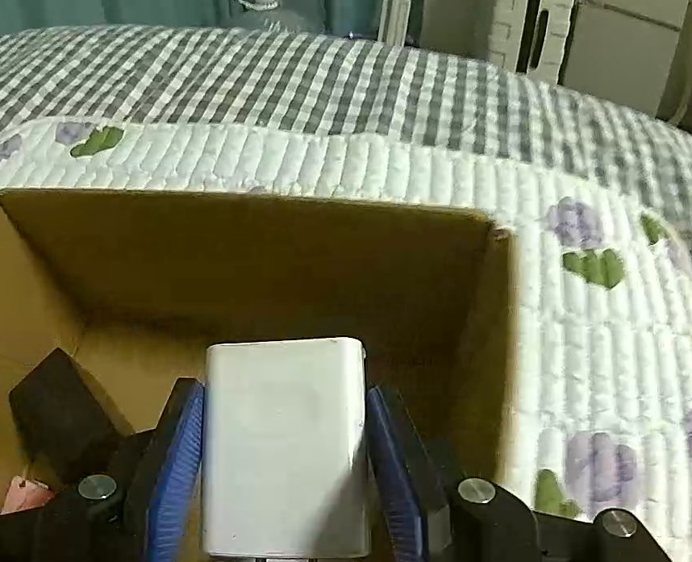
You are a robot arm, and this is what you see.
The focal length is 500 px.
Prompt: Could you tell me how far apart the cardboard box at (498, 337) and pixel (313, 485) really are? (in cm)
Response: 7.8 cm.

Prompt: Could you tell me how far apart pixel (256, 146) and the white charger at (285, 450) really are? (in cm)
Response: 27.4 cm.

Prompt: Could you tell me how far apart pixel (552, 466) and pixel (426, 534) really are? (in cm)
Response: 18.2 cm.

